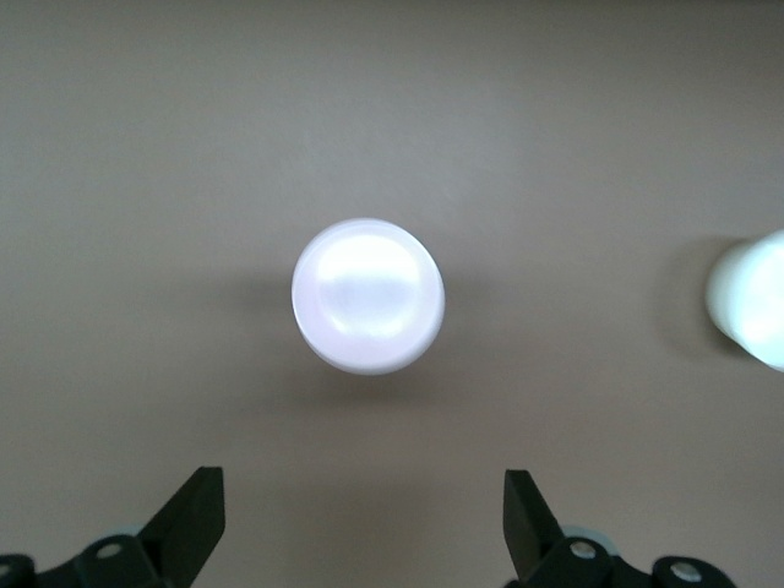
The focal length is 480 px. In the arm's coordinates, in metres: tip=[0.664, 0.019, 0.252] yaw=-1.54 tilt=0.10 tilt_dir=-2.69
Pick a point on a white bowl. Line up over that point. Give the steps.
White bowl: at (752, 301)
Where the gripper would land: (371, 317)
Gap right in the image: about 0.324 m
Gap up in the image: about 0.010 m
Image right, in the arm's axes = (cos(yaw), sin(yaw)) = (cos(-1.54), sin(-1.54)) = (0.031, -1.000)
Image up, in the arm's axes = (-sin(yaw), cos(yaw)) = (1.000, 0.031)
Move = gap right * image right + gap up * image up = 0.324 * (0.031, -1.000) + 0.010 * (1.000, 0.031) = (0.020, -0.324) m
Target = tip + move = (0.664, 0.019) + (0.020, -0.324) = (0.684, -0.305) m
Length of the move = sqrt(0.020^2 + (-0.324)^2) = 0.325 m
Lined up already (within 0.02 m)? 0.325 >= 0.02, so no
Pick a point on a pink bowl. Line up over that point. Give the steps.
Pink bowl: at (369, 297)
Where the gripper would land: (371, 317)
Gap right in the image: about -0.001 m
Gap up in the image: about 0.019 m
Image right, in the arm's axes = (cos(yaw), sin(yaw)) = (cos(-1.54), sin(-1.54)) = (0.031, -1.000)
Image up, in the arm's axes = (-sin(yaw), cos(yaw)) = (1.000, 0.031)
Move = gap right * image right + gap up * image up = -0.001 * (0.031, -1.000) + 0.019 * (1.000, 0.031) = (0.019, 0.002) m
Target = tip + move = (0.664, 0.019) + (0.019, 0.002) = (0.683, 0.021) m
Length of the move = sqrt(0.019^2 + 0.002^2) = 0.019 m
Lined up already (within 0.02 m)? 0.019 < 0.02, so yes
